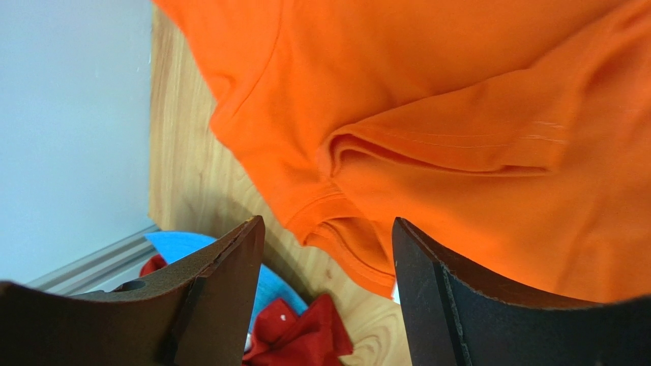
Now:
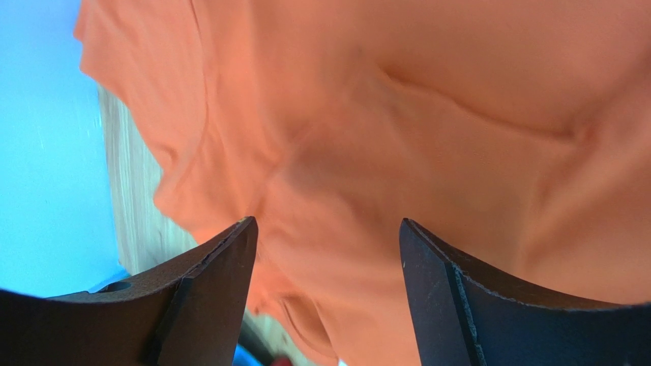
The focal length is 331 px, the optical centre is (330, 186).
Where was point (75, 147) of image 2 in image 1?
[124, 83]
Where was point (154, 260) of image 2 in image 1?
[189, 207]
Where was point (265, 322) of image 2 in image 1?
[309, 256]
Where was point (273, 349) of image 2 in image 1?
[314, 288]
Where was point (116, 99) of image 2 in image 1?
[172, 31]
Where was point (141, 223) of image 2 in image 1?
[181, 167]
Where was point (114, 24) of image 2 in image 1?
out of view
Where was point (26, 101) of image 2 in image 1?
[89, 25]
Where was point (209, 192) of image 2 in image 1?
[272, 111]
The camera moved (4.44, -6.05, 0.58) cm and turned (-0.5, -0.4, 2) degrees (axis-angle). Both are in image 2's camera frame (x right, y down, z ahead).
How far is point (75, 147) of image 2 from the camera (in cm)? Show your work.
In image 1: (124, 83)
Lens distortion: small
With the camera's turn undone = (124, 83) rotated by (0.5, 0.4, -2) degrees = (123, 87)
Shift in y = 87 - 147 = -60 px
Pixels from centre = 87 - 186 = -99 px
Depth = (focal length · move down - pixels from centre · move ahead) / shift = (331 · (-6.05) - (-99) · 0.58) / (-60) = (-2002.55 - (-57.42)) / (-60) = -1945.13 / (-60) = 32.4 cm
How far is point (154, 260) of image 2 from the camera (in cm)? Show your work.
In image 1: (189, 207)
Lens distortion: small
With the camera's turn undone = (189, 207) rotated by (0.5, 0.4, -2) degrees = (193, 209)
Shift in y = 209 - 260 = -51 px
Pixels from centre = 209 - 186 = 23 px
Depth = (focal length · move down - pixels from centre · move ahead) / shift = (331 · (-6.05) - 23 · 0.58) / (-51) = (-2002.55 - 13.34) / (-51) = -2015.89 / (-51) = 39.5 cm
